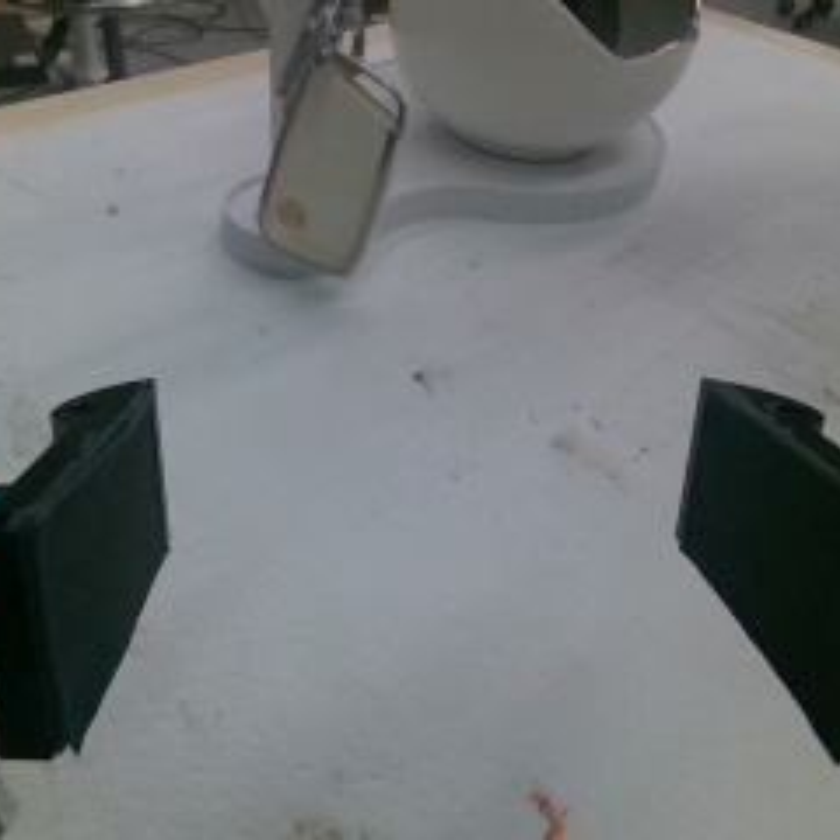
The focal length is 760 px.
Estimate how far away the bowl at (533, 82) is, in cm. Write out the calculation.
True size ≈ 11.3 cm
Edges: (407, 80), (677, 80)
Size in pixels = 677 - 407 = 270 px
Depth = focal length × true size / size in pixels = 760 × 11.3 / 270 = 31.8 cm
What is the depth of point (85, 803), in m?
0.15
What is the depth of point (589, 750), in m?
0.17
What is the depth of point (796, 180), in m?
0.39
